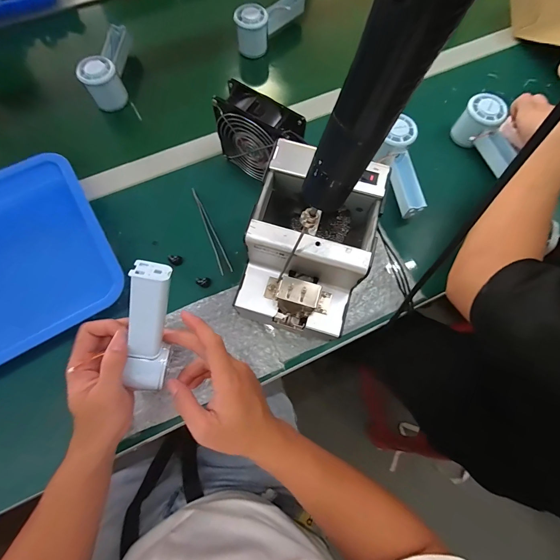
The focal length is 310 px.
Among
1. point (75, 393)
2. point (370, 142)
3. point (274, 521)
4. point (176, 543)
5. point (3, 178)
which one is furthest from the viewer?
point (3, 178)

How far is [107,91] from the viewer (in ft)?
1.609

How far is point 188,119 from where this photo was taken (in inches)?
29.02

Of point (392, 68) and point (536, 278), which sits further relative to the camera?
point (536, 278)

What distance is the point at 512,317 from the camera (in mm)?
305

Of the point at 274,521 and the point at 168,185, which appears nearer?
the point at 274,521

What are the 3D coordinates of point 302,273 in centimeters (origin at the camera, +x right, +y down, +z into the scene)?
(2.5, -0.9, 35.6)

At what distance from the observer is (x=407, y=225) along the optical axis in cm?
47.1

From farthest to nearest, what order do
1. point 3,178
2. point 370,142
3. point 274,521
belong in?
1. point 3,178
2. point 274,521
3. point 370,142

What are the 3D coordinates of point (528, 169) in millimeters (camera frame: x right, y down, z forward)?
(282, -126, 352)

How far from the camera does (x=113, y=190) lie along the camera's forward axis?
47.6 cm

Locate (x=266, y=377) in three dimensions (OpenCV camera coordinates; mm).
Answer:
(-18, 124, 397)

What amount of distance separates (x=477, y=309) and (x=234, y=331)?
0.945 ft

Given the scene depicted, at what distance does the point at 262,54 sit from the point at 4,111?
2.572 feet

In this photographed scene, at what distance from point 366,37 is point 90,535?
48.6 cm

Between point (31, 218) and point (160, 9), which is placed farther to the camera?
point (160, 9)

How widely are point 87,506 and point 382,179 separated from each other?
17.66 inches

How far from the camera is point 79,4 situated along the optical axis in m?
0.638

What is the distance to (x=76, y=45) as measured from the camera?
0.680 meters

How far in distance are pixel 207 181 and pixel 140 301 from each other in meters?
0.260

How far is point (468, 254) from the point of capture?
1.214ft

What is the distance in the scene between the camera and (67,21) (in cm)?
64.0

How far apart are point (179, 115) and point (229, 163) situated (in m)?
0.339
